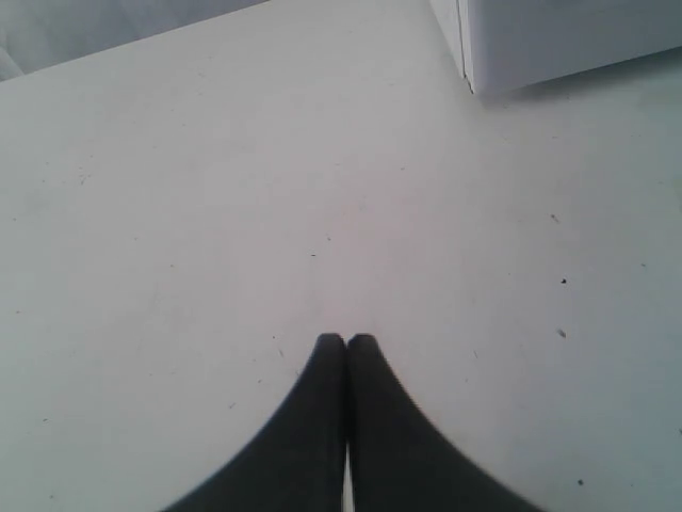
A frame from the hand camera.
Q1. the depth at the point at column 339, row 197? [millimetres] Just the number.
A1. 390

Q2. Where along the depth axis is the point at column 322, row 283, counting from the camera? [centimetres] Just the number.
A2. 33.2

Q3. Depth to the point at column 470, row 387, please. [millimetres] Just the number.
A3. 253

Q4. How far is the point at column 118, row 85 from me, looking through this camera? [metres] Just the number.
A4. 0.618

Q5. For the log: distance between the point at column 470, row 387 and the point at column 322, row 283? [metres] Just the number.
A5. 0.116

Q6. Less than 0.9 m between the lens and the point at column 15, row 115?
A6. yes

